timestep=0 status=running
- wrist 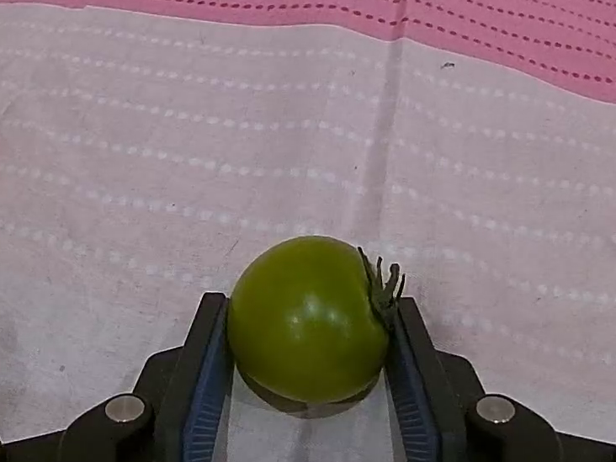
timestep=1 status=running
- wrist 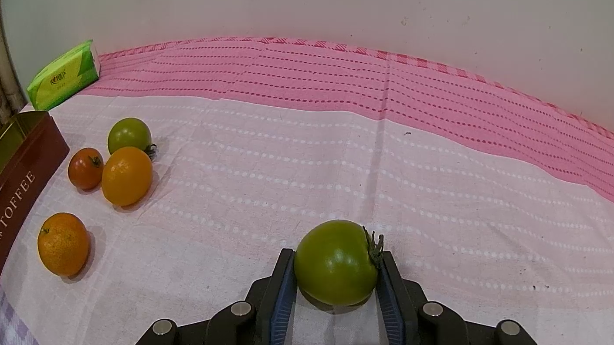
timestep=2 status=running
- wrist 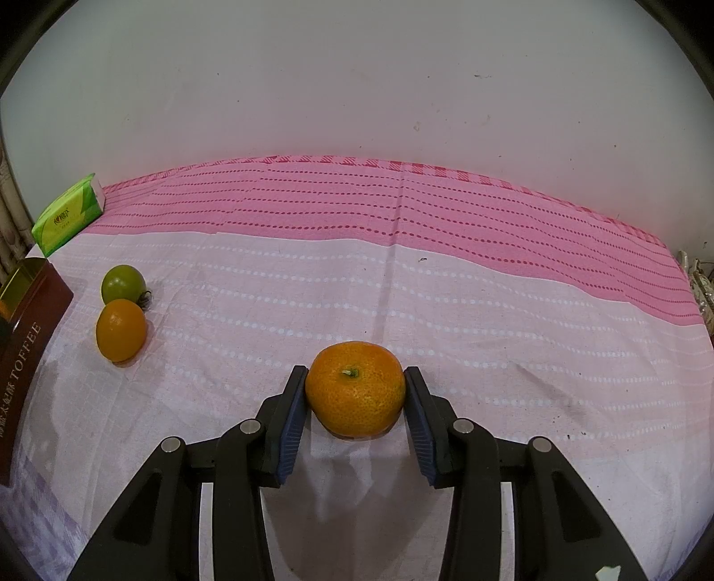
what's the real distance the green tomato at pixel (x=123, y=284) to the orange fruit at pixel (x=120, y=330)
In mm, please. 38 millimetres
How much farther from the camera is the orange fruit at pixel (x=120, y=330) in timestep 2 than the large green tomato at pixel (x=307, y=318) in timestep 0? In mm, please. 22 millimetres
